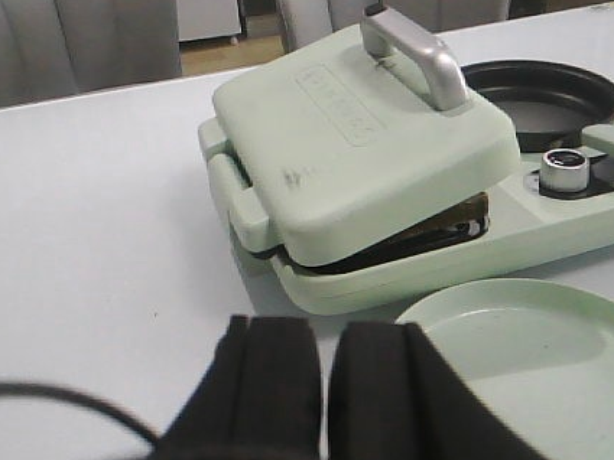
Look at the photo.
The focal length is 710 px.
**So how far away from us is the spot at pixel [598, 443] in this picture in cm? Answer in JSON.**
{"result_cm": 38.8}

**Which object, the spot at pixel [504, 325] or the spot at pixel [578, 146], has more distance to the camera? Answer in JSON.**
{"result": "spot at pixel [578, 146]"}

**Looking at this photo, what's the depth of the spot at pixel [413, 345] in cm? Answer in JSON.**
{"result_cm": 10.6}

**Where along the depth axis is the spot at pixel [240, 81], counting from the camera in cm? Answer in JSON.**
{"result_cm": 60.5}

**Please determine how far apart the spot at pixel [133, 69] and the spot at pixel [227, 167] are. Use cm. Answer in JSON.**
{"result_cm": 131.7}

